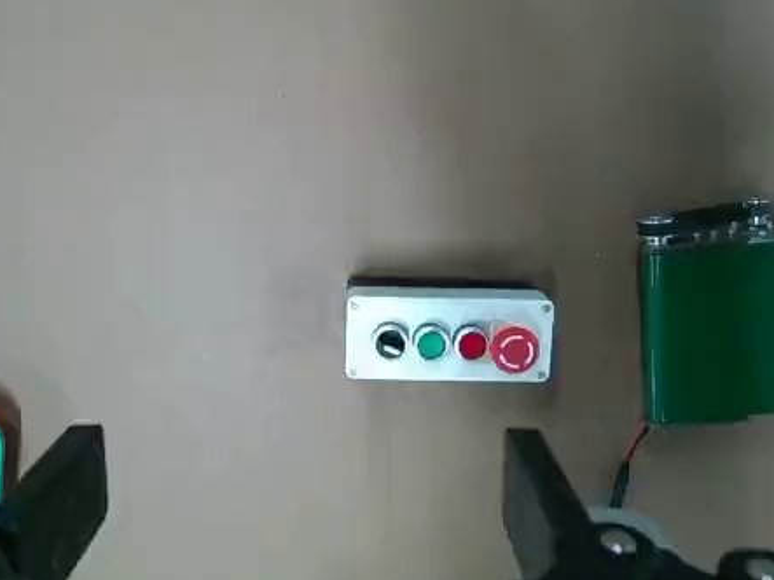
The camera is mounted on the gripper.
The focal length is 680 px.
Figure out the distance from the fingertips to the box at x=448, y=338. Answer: Around 407 millimeters.
